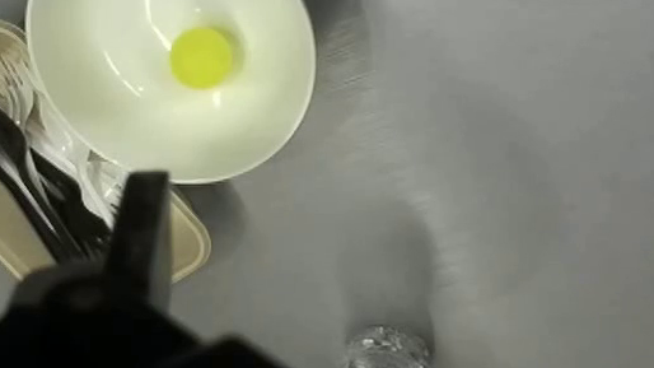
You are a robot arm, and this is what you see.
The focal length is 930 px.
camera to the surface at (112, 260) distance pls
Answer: 12.7 cm
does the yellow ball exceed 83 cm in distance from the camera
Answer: no
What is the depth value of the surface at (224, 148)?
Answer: 58.6 cm
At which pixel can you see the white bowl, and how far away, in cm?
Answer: (93, 18), 57.5 cm
